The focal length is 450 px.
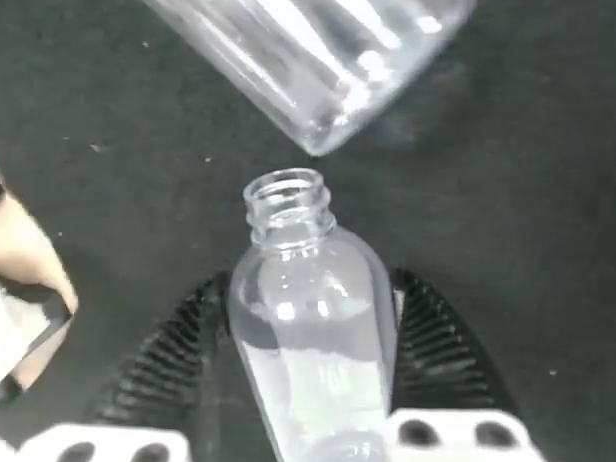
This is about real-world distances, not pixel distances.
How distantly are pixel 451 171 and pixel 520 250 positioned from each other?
31 millimetres

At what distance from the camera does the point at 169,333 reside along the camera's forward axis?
10.4 centimetres

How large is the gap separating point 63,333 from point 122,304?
3.3 centimetres

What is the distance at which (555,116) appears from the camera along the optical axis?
11.1 centimetres

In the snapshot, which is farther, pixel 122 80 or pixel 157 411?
pixel 122 80

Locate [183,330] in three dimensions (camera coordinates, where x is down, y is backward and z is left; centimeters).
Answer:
(2.3, -10.7, 2.9)

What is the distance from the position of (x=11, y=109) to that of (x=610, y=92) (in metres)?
0.161

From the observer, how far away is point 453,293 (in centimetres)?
13.9

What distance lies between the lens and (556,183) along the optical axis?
11.9cm

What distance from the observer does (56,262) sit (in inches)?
6.34

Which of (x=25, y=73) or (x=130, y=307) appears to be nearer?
(x=25, y=73)

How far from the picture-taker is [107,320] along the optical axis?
17.0 centimetres

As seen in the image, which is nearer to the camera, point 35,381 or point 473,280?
point 473,280

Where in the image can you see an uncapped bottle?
[310, 341]

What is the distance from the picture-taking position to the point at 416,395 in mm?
89

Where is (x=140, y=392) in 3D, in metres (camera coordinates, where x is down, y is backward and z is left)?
(0.032, -0.089, 0.033)

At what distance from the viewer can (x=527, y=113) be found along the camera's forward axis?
11.2 centimetres

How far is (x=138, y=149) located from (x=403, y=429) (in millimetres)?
104
